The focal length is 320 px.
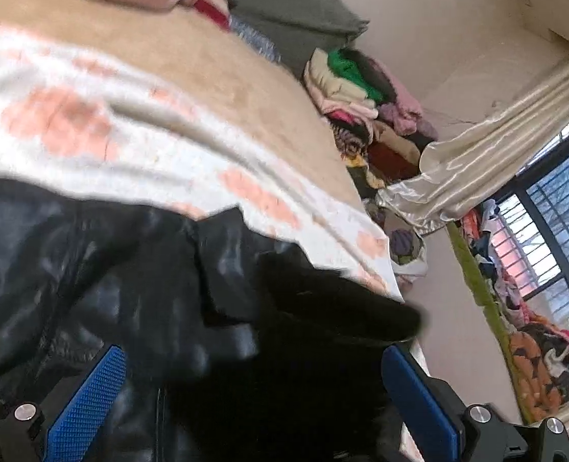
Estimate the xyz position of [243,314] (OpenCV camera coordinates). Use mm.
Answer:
(-38, 80, 292)

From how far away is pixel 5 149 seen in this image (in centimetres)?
19.6

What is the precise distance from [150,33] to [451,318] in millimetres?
1999

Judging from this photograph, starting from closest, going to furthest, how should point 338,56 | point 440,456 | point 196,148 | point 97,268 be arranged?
point 440,456
point 97,268
point 196,148
point 338,56

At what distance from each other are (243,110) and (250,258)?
50.0 cm

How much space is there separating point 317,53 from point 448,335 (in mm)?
1898

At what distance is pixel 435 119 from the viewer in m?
2.14

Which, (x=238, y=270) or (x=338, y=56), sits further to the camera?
(x=338, y=56)

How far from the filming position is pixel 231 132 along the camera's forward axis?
1.780 ft

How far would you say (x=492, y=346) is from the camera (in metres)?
1.45

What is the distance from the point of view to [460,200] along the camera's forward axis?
184.6 centimetres

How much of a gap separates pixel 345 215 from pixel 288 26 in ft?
4.75

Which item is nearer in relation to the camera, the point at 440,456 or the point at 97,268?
the point at 440,456

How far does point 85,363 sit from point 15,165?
189 millimetres

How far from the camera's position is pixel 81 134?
0.27m

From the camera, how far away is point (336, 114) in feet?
5.26

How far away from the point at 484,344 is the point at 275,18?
2246 mm

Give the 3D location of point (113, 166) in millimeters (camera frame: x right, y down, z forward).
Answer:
(-177, -73, 292)

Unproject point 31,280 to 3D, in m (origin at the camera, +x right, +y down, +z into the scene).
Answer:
(-0.157, 0.027, 0.147)

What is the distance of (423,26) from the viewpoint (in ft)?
6.18

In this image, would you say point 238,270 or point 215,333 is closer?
point 215,333

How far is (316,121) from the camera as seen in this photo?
1352mm

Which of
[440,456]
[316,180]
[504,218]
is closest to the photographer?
[440,456]
